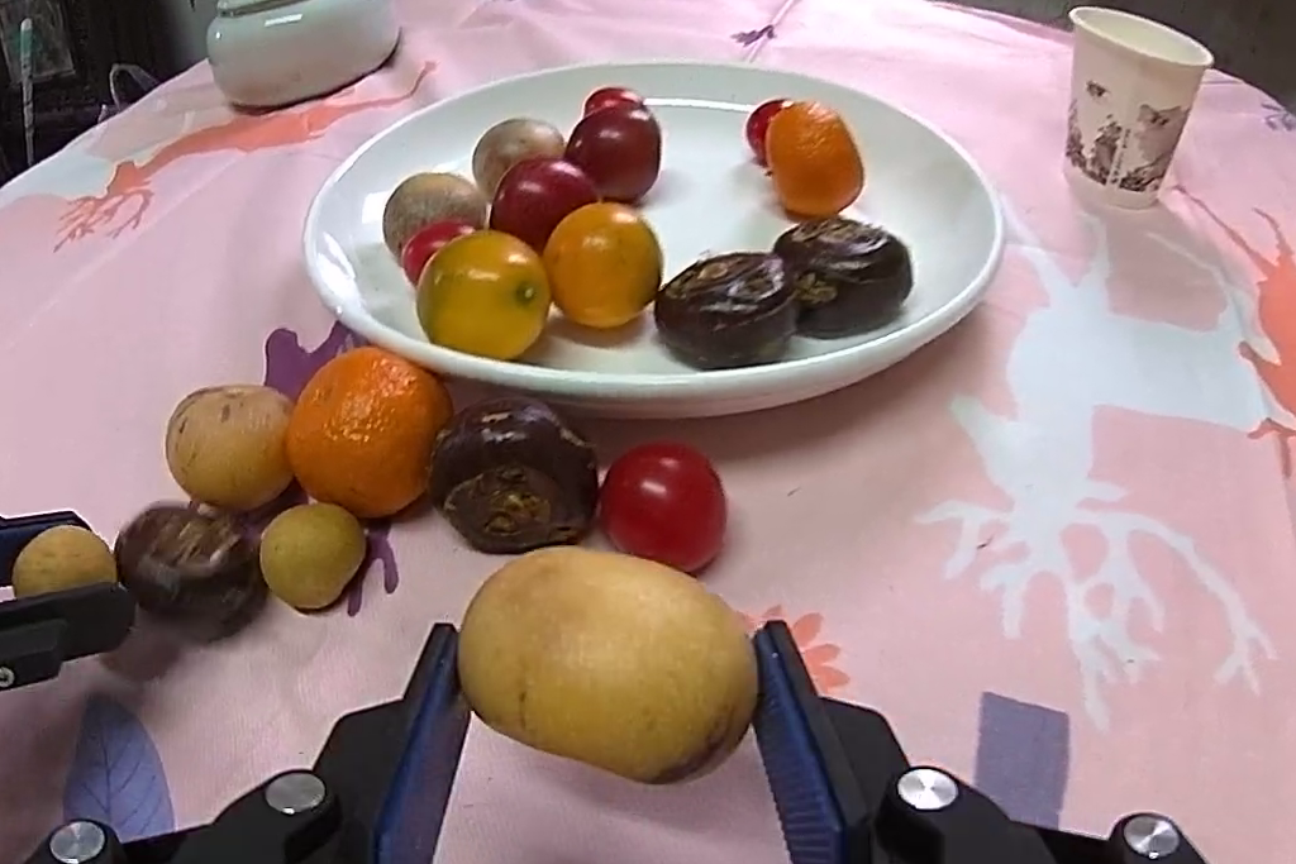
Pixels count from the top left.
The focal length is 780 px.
<question>How wide should I open the fingers to get around the large yellow oval fruit located at (608,666)? Roughly is fine.</question>
<answer>3 centimeters</answer>
<question>For this image, determine the depth of the small fruit located at (63,561). Roughly is fine.</question>
<answer>15 centimeters</answer>
<question>How long is the large yellow oval fruit located at (608,666) in reality? Roughly is fine.</question>
<answer>4 centimeters</answer>
